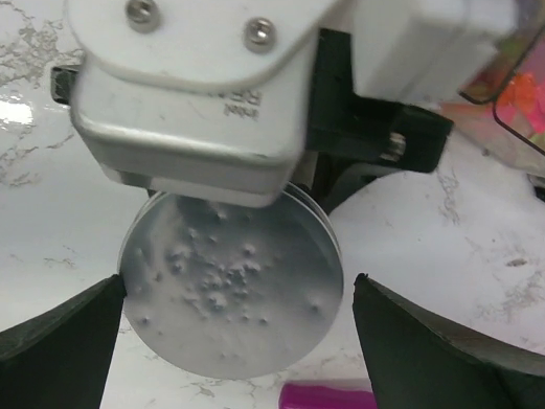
How far left/right must the TCP travel to sit in line with the purple scoop?
Answer:
Right: 50 mm
Moving forward 20 mm along where it's aimed, does the hand stay short of the purple scoop?
Answer:
No
